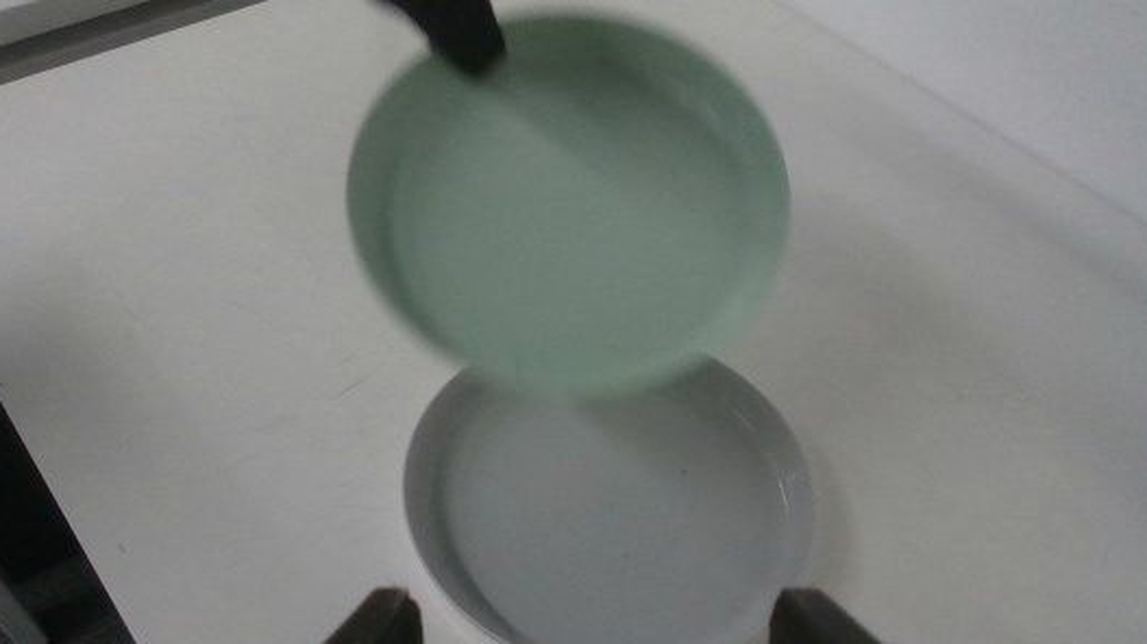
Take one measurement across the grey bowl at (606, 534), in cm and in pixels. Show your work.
Real span ≈ 18.2 cm
Edges: (411, 529), (815, 518)
Apparent span = √((815 - 411)² + (529 - 518)²) = 404 px
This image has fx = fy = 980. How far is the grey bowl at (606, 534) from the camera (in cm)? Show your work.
Distance = focal length × real span / apparent span = 980 × 18.2 / 404 = 44.1 cm
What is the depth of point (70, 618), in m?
1.236
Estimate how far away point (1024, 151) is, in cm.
62.0
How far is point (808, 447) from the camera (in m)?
0.484
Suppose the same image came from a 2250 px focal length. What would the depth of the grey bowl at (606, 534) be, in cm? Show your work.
Distance = focal length × real span / apparent span = 2250 × 18.2 / 404 = 101.4 cm
